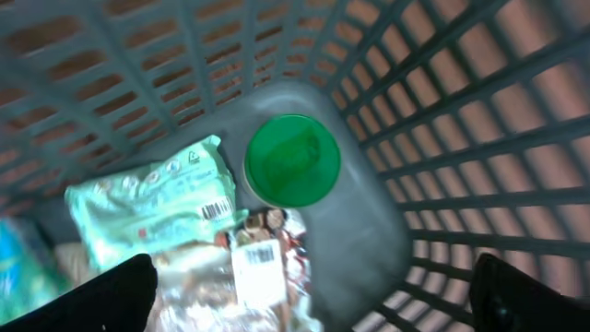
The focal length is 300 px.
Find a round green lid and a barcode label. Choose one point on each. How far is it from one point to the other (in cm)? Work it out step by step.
Round green lid: at (291, 164), depth ≈ 20.9 cm
Barcode label: at (218, 210), depth ≈ 25.3 cm
Offset across the image ≈ 7.4 cm
Depth offset = 25.3 − 20.9 = 4.4 cm
Distance = √(offset across the image² + depth offset²) = √(7.4² + 4.4²) = 8.6 cm
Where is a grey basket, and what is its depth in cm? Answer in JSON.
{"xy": [441, 82], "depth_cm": 18.2}
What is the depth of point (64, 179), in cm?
22.4
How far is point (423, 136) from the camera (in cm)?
21.7
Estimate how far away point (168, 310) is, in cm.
23.2
